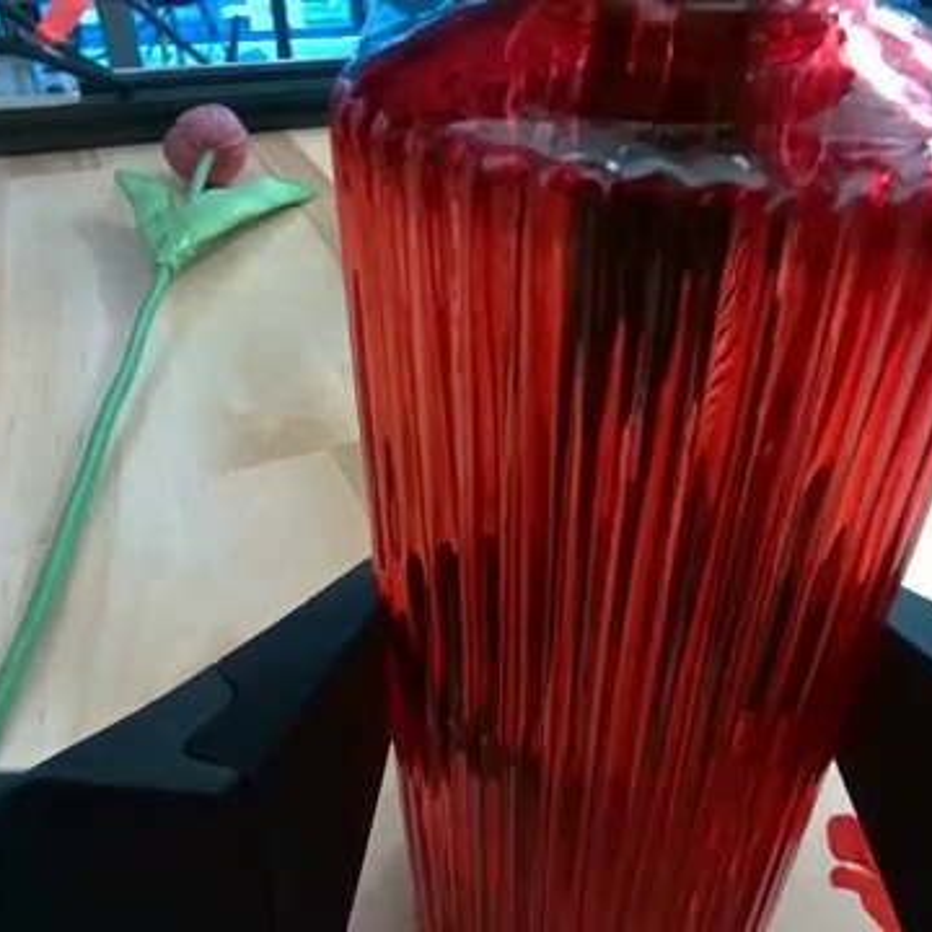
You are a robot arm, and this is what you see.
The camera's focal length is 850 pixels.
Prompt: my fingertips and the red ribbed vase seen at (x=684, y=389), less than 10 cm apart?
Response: yes

